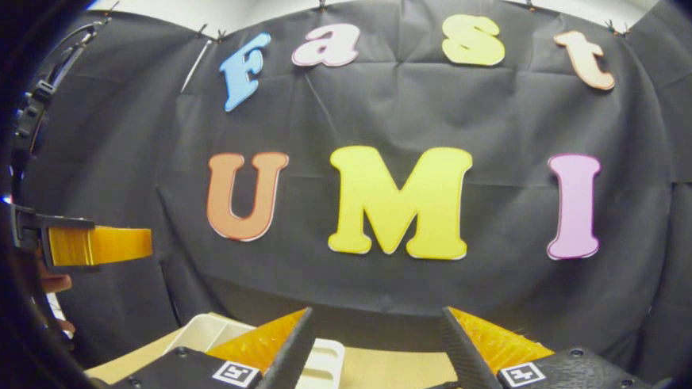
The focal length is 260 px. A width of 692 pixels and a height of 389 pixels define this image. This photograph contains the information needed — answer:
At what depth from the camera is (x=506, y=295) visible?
0.540 metres

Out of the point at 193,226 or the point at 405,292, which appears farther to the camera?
the point at 193,226

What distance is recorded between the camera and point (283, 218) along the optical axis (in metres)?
0.740

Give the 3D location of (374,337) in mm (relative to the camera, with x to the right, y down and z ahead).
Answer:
(72, 459, 640)

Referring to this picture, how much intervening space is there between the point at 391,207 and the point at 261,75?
2.329 feet

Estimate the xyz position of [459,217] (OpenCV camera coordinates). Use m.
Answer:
(0.281, 0.060, 0.607)

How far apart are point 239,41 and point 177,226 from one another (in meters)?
0.869

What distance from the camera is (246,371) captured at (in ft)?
0.202

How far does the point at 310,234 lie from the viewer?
2.375 ft

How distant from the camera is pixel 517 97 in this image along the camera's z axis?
0.587 meters

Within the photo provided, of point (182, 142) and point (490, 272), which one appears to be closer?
point (490, 272)

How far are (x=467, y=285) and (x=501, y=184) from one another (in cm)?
31.1

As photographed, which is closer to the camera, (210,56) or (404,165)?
(404,165)

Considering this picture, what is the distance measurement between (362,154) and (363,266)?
1.126 ft

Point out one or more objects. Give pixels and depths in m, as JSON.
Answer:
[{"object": "bookshelf", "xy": [315, 387], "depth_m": 0.336}, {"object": "table", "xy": [386, 379], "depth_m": 0.509}]

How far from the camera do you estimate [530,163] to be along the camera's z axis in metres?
0.560

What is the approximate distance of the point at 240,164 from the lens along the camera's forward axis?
0.795 meters

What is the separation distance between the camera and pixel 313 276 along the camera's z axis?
2.330 ft
